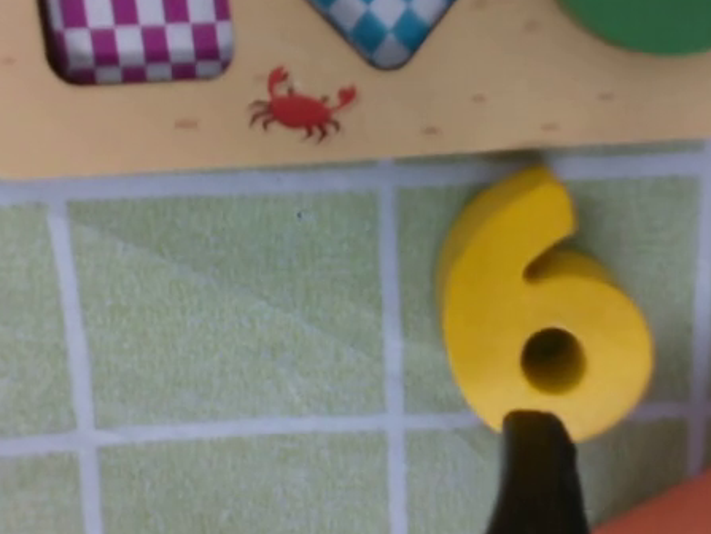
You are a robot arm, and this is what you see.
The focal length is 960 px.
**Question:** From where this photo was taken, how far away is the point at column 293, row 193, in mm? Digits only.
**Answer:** 142

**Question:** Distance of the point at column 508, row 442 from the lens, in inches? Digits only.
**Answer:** 4.1

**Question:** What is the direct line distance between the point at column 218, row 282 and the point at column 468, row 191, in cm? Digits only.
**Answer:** 4.0

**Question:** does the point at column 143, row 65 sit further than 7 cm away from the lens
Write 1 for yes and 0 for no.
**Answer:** 1

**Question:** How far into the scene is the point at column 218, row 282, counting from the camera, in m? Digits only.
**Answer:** 0.146

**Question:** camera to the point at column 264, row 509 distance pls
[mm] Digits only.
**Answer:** 158

